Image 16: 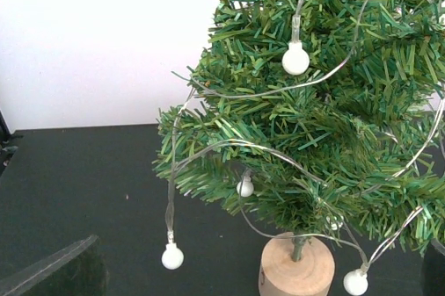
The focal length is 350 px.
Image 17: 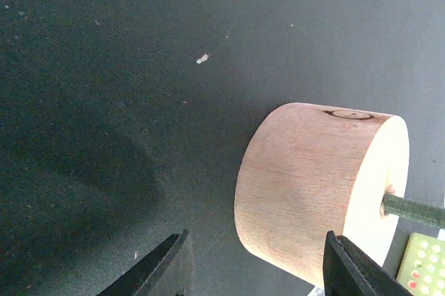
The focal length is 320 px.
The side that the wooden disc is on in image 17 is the right.
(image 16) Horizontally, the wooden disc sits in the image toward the right.
